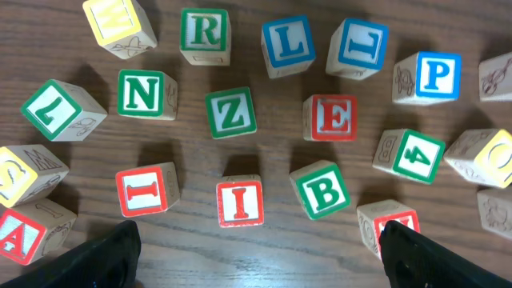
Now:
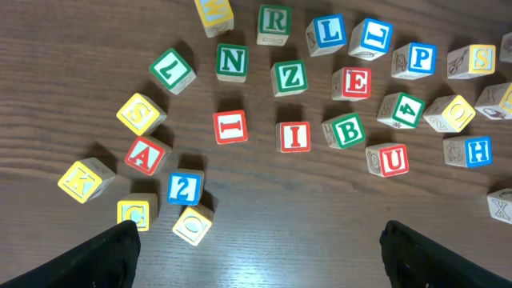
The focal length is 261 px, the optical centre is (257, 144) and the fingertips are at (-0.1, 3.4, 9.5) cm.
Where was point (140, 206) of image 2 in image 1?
out of view
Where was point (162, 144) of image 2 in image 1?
[50, 215]
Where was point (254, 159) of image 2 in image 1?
[193, 228]
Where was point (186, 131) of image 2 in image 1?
[95, 191]
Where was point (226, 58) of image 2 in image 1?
[132, 91]
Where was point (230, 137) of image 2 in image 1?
[142, 206]
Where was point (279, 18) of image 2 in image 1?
[210, 26]
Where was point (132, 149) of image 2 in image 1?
[0, 227]
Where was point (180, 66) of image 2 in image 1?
[65, 106]
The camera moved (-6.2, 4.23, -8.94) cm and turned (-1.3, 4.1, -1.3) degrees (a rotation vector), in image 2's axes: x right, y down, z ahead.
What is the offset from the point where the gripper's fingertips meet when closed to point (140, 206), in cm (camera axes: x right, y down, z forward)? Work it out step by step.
Same point in image 1: out of view, so can't triangulate
Depth by eye ~ 24.9 cm
Right of the camera ~ -11.3 cm
Down from the camera ~ 6.0 cm
From the fingertips = (right, down, depth) - fingertips = (-11.3, 6.0, 24.9) - (-0.1, 3.4, 9.5) = (-11.2, 2.6, 15.4) cm
Between the fingers? no
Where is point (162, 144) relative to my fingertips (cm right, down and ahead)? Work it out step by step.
Same point in image 1: (50, 215)
Lens distortion: small
Corrected for the turn = (50, 215) rotated by (1.3, -4.1, 1.3) degrees = (17, 208)
Parallax in x = 17 - 162 = -145 px
Pixels from centre = 17 - 257 = -240 px
Depth = (focal length * move right - pixels from centre * move ahead) / parallax = (261 * (-6.2) - (-240) * (-8.94)) / (-145) = (-1618.2 - 2145.6) / (-145) = -3763.8 / (-145) = 26.0 cm
Right of the camera = (x - centre x) * depth / focal length = (162 - 257) * 26.0 / 261 = -9.5 cm
Down from the camera = (y - centre y) * depth / focal length = (144 - 144) * 26.0 / 261 = 0.0 cm
From the fingertips = (right, down, depth) - fingertips = (-9.5, 0.0, 26.0) - (-0.1, 3.4, 9.5) = (-9.4, -3.4, 16.5) cm
Between the fingers? no
